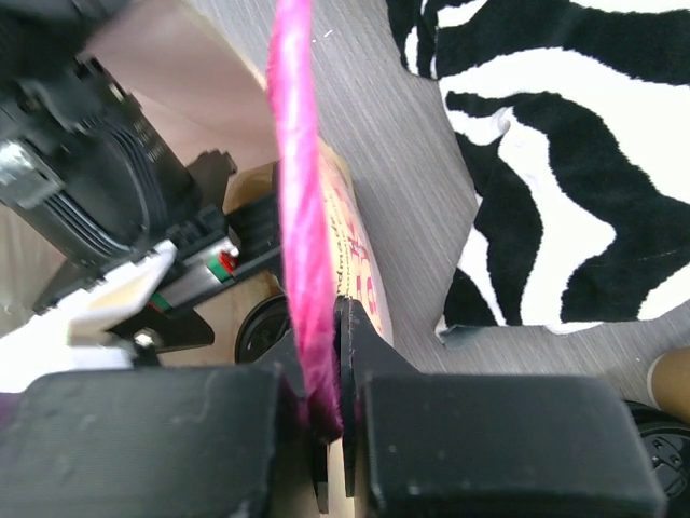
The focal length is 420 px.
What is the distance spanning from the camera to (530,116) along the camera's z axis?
0.962 ft

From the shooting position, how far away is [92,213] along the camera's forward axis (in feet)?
0.460

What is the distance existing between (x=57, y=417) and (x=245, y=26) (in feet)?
1.745

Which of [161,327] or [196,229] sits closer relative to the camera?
[196,229]

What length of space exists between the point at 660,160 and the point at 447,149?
0.633ft

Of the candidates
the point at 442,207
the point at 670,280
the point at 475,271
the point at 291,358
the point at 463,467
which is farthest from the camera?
the point at 442,207

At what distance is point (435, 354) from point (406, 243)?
0.106 metres

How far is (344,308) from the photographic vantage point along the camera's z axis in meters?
0.126

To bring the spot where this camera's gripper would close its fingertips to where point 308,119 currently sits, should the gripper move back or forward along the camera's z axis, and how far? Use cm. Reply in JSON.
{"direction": "back", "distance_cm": 9.4}

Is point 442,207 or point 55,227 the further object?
point 442,207

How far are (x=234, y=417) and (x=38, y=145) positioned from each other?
0.130 metres

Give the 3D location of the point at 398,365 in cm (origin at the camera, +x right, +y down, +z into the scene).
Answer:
(1.1, 2.2, 8.7)

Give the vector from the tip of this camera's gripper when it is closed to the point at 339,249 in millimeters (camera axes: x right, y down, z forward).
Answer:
(0, -21, -1)

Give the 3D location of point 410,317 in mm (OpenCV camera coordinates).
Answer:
(58, 54, 388)

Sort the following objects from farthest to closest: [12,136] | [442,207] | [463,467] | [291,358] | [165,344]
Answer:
[442,207] > [165,344] > [12,136] > [291,358] > [463,467]

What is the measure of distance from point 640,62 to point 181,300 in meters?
0.288

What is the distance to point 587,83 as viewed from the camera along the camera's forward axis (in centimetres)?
26.5

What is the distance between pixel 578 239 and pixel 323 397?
11.31 inches

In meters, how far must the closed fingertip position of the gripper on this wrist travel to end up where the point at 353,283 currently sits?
0.015

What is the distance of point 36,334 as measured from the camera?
96mm

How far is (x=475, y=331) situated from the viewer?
0.372 metres

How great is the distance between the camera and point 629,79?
0.253m

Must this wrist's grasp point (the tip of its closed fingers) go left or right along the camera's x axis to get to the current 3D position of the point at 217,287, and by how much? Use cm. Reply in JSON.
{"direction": "left", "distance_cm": 4.3}

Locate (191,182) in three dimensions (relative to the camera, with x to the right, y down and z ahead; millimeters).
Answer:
(-62, -30, 168)

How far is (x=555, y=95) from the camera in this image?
0.278m

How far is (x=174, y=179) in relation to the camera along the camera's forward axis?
0.157m
